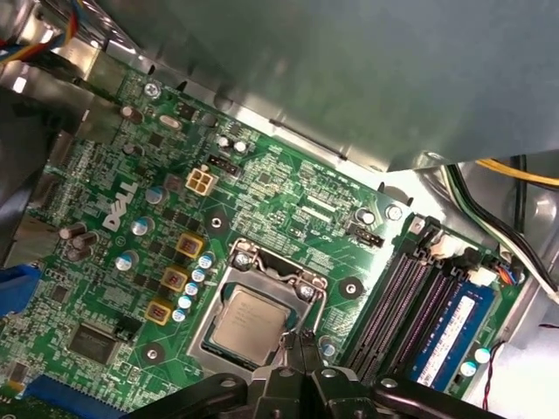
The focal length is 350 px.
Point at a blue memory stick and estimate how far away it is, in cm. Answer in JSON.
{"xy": [445, 336], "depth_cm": 16.1}
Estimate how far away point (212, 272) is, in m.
0.172
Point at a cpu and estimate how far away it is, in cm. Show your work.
Position in the image: (248, 327)
Endpoints: (235, 355), (263, 296)
Size in pixels = sqrt((263 - 235)^2 + (355 - 296)^2) = 65 px
True size: about 3.3 cm
Distance from the camera = focal length * true size / size in pixels = 350 * 3.3 / 65 = 17.8 cm
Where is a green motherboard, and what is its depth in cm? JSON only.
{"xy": [288, 192], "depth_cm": 17.3}
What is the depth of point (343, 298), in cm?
17.7
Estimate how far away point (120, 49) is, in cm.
17.2
